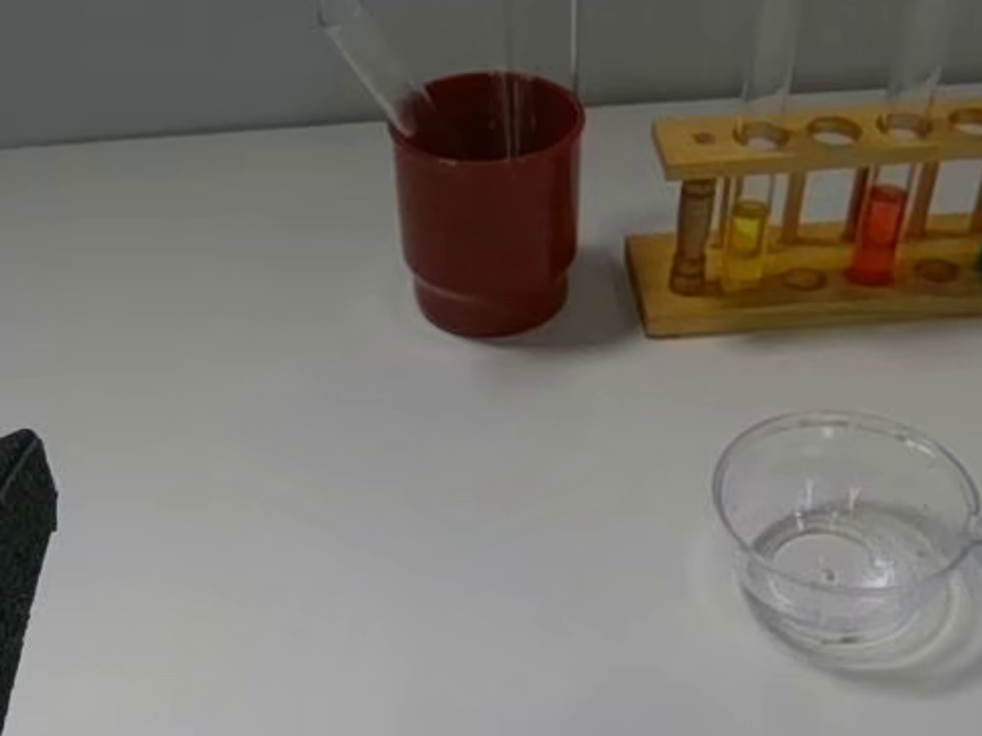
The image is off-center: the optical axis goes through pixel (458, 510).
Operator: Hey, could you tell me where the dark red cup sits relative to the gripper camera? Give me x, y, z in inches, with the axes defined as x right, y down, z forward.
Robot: (0.4, -4.9, 20.7)
